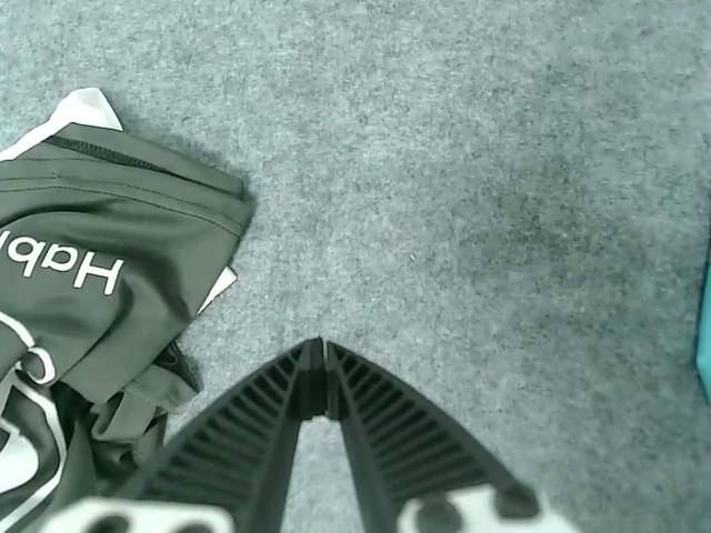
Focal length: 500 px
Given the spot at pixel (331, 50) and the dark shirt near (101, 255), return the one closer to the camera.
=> The dark shirt near (101, 255).
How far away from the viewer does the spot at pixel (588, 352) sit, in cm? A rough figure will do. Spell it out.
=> Twenty-five centimetres.
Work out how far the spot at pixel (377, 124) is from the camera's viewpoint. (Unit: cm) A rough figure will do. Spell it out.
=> Twenty-seven centimetres.
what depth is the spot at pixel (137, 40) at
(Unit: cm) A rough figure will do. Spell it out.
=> Thirty centimetres.
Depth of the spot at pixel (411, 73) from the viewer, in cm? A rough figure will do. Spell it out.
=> Twenty-seven centimetres.
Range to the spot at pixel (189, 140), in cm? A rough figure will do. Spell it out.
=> Twenty-nine centimetres.
